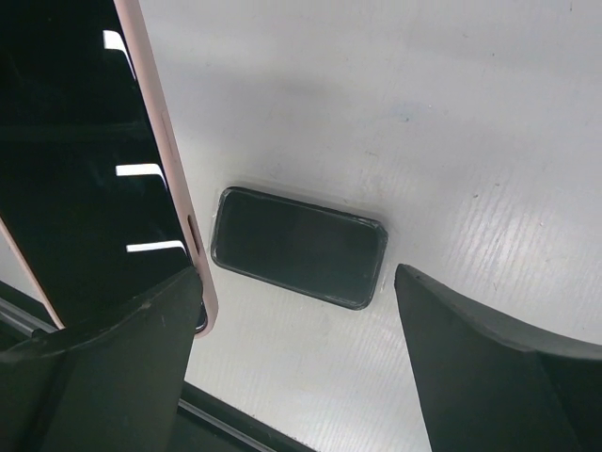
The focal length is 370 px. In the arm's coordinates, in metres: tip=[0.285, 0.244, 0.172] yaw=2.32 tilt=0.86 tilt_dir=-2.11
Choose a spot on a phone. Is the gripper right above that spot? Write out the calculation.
Phone: at (323, 253)
Spot straight below the gripper: (361, 241)
Gap right in the picture: about -0.031 m
Gap up in the picture: about -0.010 m
Picture right, in the arm's axes = (cos(yaw), sin(yaw)) = (cos(2.32), sin(2.32)) = (-0.681, 0.732)
Picture up, in the arm's axes = (-sin(yaw), cos(yaw)) = (-0.732, -0.681)
Move = gap right * picture right + gap up * picture up = -0.031 * (-0.681, 0.732) + (-0.010) * (-0.732, -0.681) = (0.028, -0.016) m
Goal = tip + move = (0.285, 0.244) + (0.028, -0.016) = (0.313, 0.228) m
Distance to move = sqrt(0.028^2 + (-0.016)^2) = 0.032 m
Lined up (within 0.02 m)? 0.032 >= 0.02, so no
